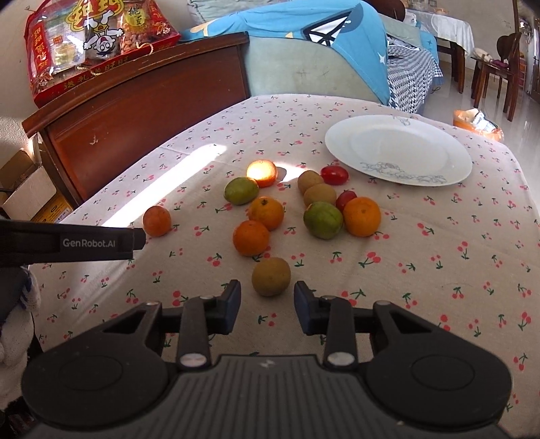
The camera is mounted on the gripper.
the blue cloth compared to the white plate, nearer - the white plate
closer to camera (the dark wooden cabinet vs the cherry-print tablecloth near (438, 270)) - the cherry-print tablecloth
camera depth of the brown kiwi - 6.7in
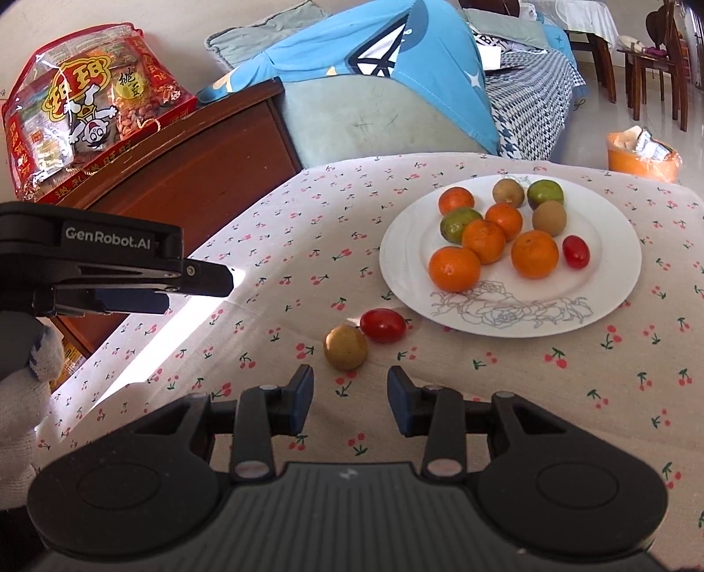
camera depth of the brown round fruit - 7.3in
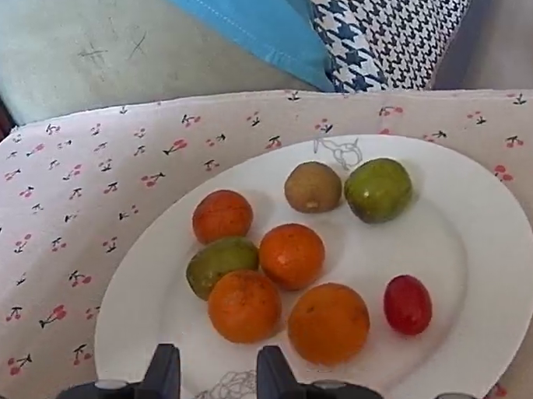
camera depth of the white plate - 9.1in
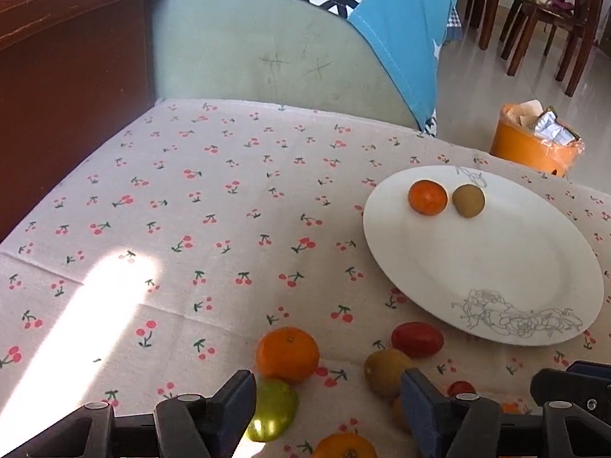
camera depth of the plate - 12.0in
